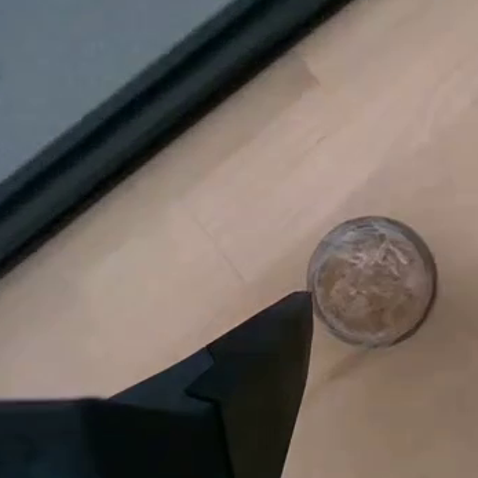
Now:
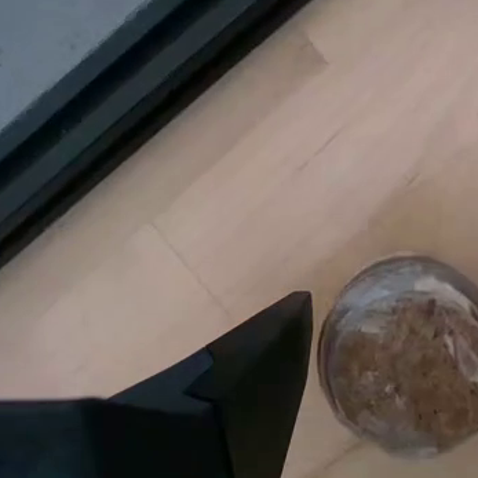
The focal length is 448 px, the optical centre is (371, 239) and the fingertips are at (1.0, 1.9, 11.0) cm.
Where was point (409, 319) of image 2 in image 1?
[368, 247]
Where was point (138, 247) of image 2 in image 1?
[169, 218]
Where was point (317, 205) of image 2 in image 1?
[308, 189]
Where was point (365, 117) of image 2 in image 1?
[346, 124]
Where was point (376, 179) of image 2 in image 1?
[353, 170]
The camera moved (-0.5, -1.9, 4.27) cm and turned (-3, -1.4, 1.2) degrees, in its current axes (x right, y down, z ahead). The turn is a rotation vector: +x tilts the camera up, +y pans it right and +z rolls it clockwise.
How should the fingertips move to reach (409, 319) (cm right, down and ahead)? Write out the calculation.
Same point in image 1: (368, 247)
Lens distortion: small
Corrected for the turn = (368, 247) rotated by (3, 1.4, -1.2) degrees = (379, 223)
Parallax in y = 223 - 319 = -96 px
Pixels from centre = 223 - 239 = -16 px
Depth = (focal length * move down - pixels from centre * move ahead) / parallax = (448 * (-1.9) - (-16) * 4.27) / (-96) = (-851.2 - (-68.32)) / (-96) = -782.88 / (-96) = 8.2 cm
Right of the camera = (x - centre x) * depth / focal length = (409 - 371) * 8.2 / 448 = 0.7 cm
Down from the camera = (y - centre y) * depth / focal length = (319 - 239) * 8.2 / 448 = 1.5 cm
From the fingertips = (right, down, depth) - fingertips = (0.7, 1.5, 8.2) - (1.0, 1.9, 11.0) = (-0.3, -0.4, -2.8) cm
Between the fingers? maybe
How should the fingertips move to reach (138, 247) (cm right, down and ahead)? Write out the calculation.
Same point in image 1: (169, 218)
Lens distortion: small
Corrected for the turn = (169, 218) rotated by (3, 1.4, -1.2) degrees = (181, 199)
Parallax in y = 199 - 247 = -48 px
Pixels from centre = 199 - 239 = -40 px
Depth = (focal length * move down - pixels from centre * move ahead) / parallax = (448 * (-1.9) - (-40) * 4.27) / (-48) = (-851.2 - (-170.8)) / (-48) = -680.4 / (-48) = 14.2 cm
Right of the camera = (x - centre x) * depth / focal length = (138 - 371) * 14.2 / 448 = -7.4 cm
Down from the camera = (y - centre y) * depth / focal length = (247 - 239) * 14.2 / 448 = 0.3 cm
From the fingertips = (right, down, depth) - fingertips = (-7.4, 0.3, 14.2) - (1.0, 1.9, 11.0) = (-8.4, -1.6, 3.2) cm
Between the fingers? no
